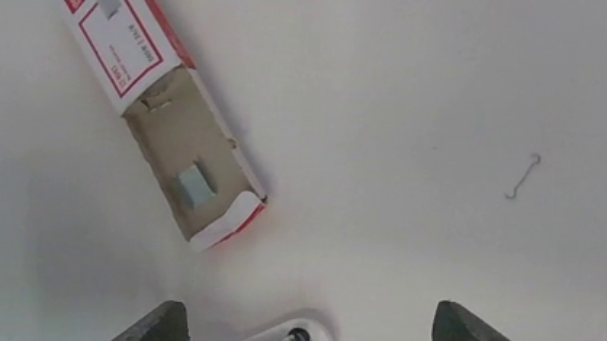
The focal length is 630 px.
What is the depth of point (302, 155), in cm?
26.1
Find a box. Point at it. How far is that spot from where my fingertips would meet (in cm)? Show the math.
Where the fingertips would meet: at (310, 313), depth: about 14.9 cm
Box: at (143, 66), depth: about 26.3 cm
Ahead = object depth - fingertip depth = 26.3 - 14.9 = 11.4 cm
Right of the fingertips: about -7.2 cm
Down from the fingertips: about -9.1 cm
Distance = sqrt(ahead^2 + right^2 + down^2) = sqrt(11.4^2 + (-7.2)^2 + (-9.1)^2) = 16.3 cm
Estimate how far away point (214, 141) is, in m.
0.27
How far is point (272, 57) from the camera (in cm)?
26.7
